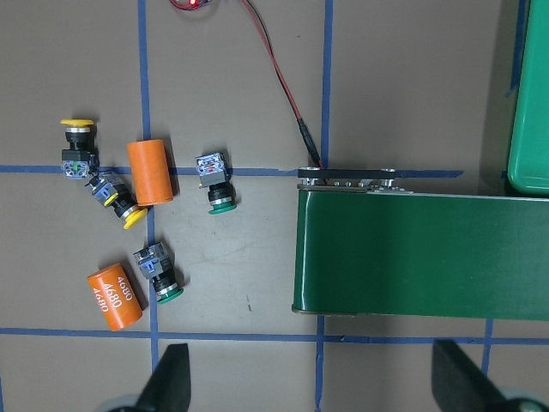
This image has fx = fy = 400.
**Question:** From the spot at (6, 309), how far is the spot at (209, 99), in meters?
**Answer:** 0.425 m

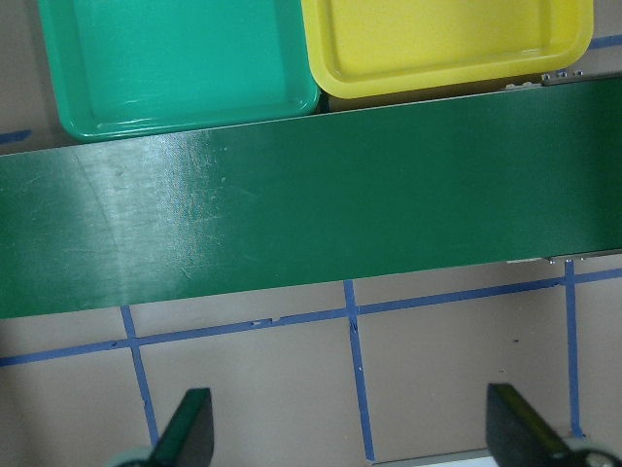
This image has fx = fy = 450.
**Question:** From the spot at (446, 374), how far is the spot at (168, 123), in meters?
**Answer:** 0.399 m

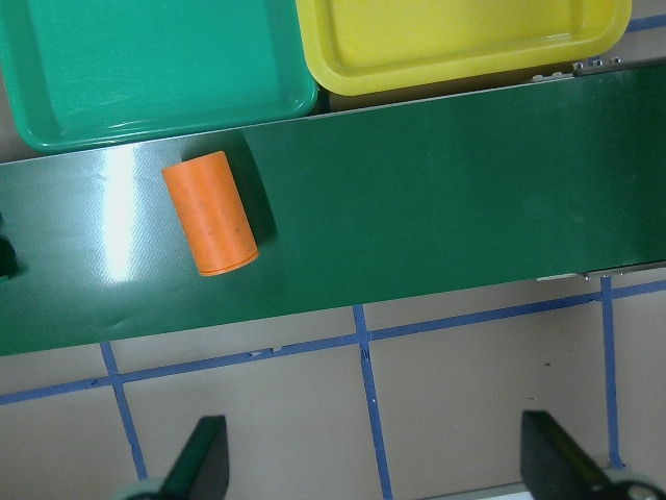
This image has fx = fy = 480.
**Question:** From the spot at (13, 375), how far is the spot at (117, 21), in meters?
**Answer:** 0.347 m

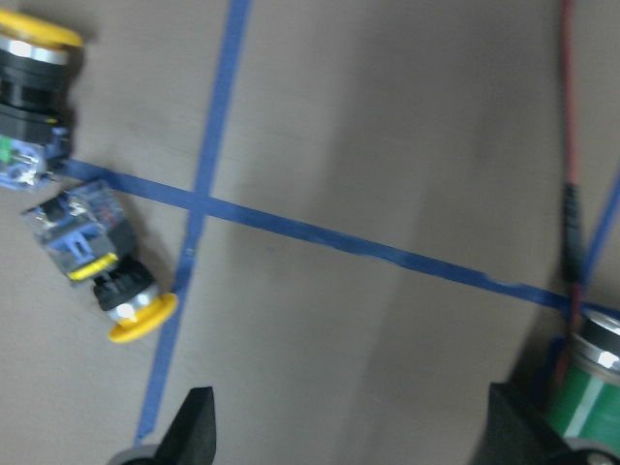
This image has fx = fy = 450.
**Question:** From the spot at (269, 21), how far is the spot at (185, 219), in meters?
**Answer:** 0.122 m

